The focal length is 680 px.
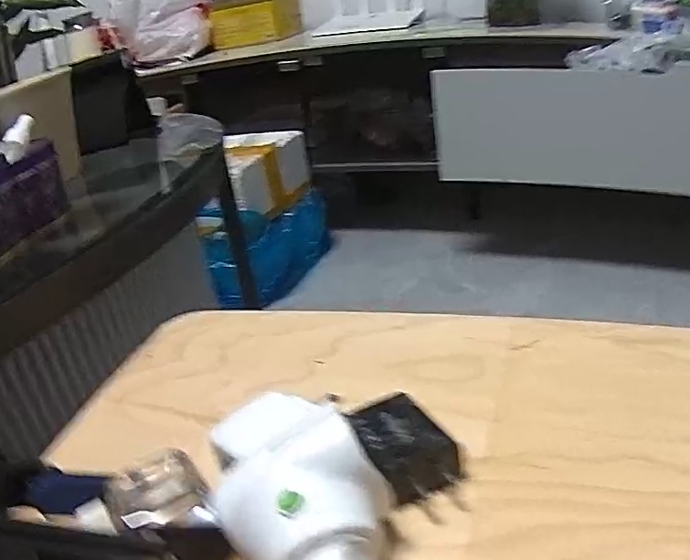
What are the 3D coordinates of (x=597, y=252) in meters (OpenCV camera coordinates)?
(0.495, -0.067, 1.299)

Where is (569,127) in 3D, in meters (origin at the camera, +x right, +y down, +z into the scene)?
(0.363, -0.269, 1.089)

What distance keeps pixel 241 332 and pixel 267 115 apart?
3.679ft

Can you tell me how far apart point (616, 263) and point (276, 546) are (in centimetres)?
118.5

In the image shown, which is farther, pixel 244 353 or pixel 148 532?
pixel 244 353

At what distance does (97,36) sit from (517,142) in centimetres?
115.5

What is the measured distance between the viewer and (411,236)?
1.470 m

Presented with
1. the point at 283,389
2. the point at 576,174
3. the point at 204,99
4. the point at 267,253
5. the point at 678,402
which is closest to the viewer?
the point at 678,402

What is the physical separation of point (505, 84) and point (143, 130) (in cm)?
61.8

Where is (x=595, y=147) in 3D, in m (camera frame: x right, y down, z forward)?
(0.408, -0.237, 1.087)

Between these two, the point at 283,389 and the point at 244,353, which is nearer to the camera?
the point at 283,389

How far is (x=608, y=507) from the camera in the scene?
0.238m

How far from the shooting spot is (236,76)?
1.451m

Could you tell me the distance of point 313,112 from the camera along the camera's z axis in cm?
144.3

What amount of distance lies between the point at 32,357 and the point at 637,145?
3.154ft

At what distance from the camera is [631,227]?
137.9 centimetres

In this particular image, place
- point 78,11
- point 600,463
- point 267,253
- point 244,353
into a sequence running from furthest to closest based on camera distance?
point 78,11 > point 267,253 > point 244,353 > point 600,463

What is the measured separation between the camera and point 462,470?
27.2 centimetres

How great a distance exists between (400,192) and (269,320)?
51.38 inches

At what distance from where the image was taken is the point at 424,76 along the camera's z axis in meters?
1.313

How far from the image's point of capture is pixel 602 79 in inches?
40.41

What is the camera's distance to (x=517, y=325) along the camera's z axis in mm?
368

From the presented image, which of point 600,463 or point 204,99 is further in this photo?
point 204,99
